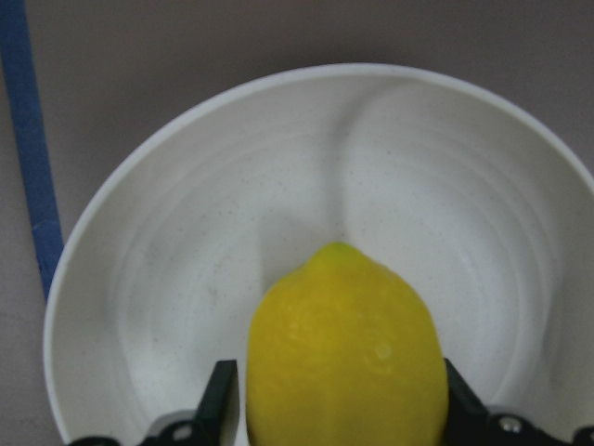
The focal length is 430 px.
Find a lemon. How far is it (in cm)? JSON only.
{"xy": [339, 363], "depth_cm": 11.2}
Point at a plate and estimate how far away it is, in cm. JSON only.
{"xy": [233, 233], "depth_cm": 15.3}
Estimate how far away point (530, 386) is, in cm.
17.1
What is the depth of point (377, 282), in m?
0.12
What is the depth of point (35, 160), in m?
0.15
